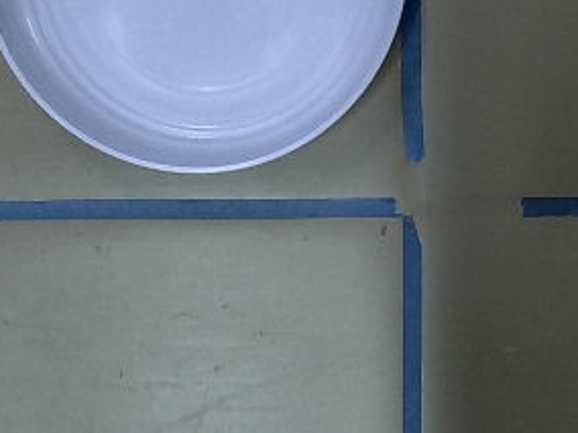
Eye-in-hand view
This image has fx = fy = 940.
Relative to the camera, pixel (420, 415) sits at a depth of 488 mm.
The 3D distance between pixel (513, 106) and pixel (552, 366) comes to 137 mm.
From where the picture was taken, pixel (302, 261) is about 487 mm away.
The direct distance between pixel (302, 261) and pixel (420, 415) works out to 102 mm.
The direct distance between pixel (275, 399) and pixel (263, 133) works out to 139 mm.
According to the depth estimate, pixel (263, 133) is 472 mm from the camera.
